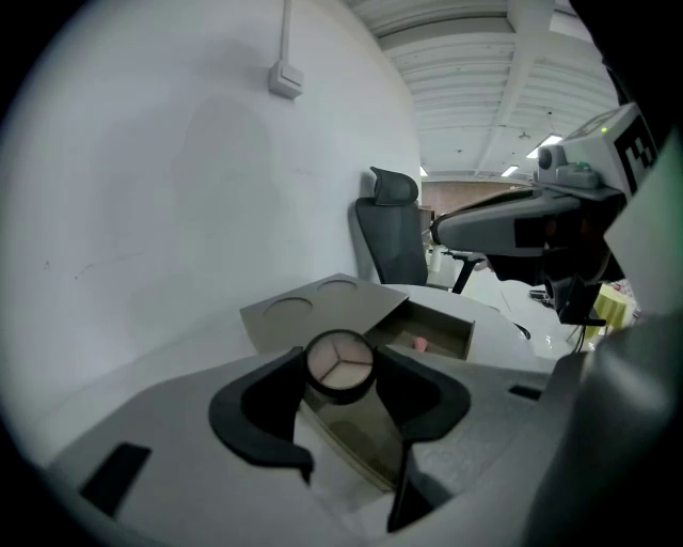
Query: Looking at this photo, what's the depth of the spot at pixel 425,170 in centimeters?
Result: About 486.5 cm.
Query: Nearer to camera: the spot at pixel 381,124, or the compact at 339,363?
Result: The nearer one is the compact at 339,363.
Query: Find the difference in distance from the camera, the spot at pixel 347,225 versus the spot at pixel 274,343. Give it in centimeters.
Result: It's 44.5 cm farther away.
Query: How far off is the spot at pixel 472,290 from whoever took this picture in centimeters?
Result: 206.2 cm from the camera.
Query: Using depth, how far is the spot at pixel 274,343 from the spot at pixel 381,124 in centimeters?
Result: Straight line: 117.8 cm.
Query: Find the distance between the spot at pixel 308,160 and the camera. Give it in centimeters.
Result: Maybe 41.3 cm.
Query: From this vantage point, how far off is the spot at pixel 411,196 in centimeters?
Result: It's roughly 77.5 cm from the lens.
